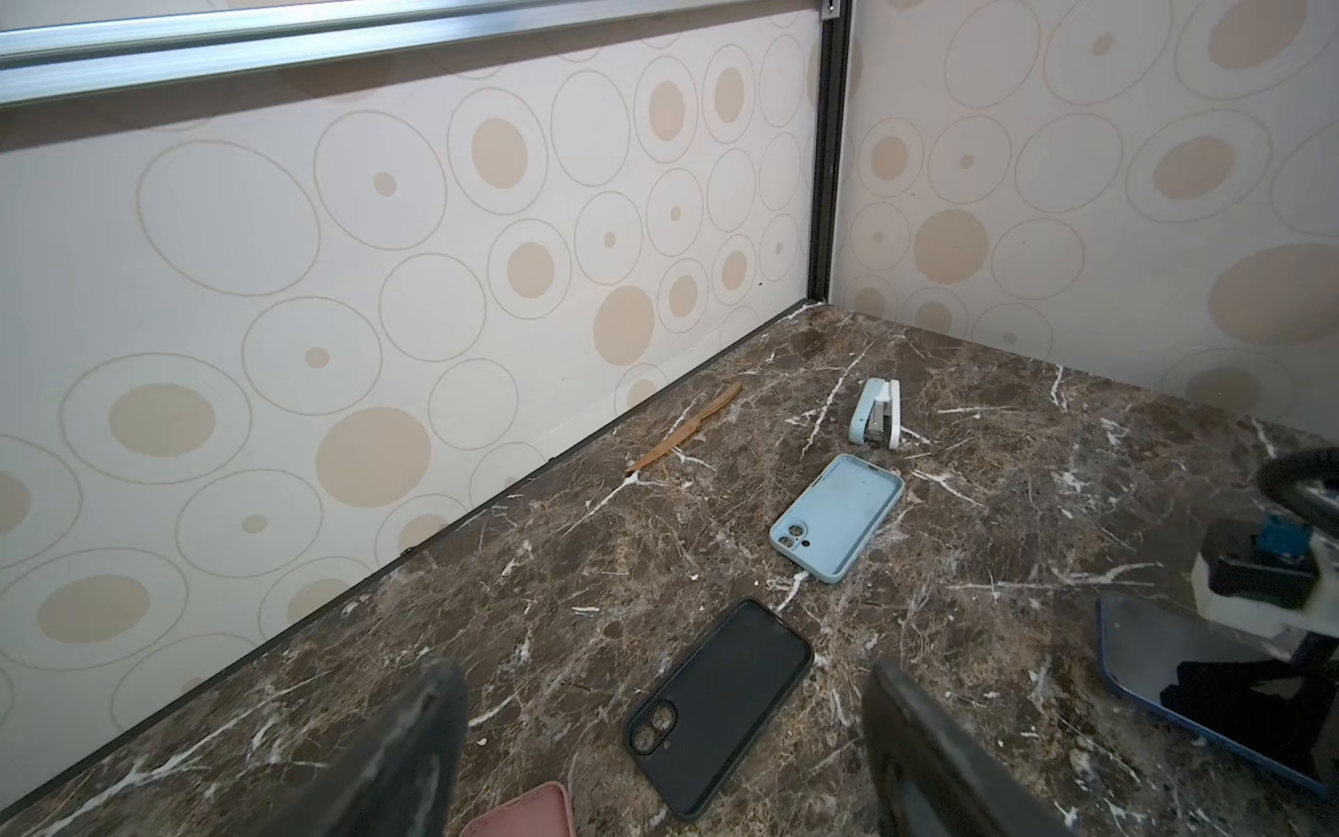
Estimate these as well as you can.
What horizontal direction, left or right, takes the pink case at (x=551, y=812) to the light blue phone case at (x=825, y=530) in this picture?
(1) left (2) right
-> 2
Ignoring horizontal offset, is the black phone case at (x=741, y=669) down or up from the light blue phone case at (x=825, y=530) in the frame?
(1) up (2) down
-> 2
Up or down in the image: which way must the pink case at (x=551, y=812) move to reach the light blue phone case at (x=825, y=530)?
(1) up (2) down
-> 1
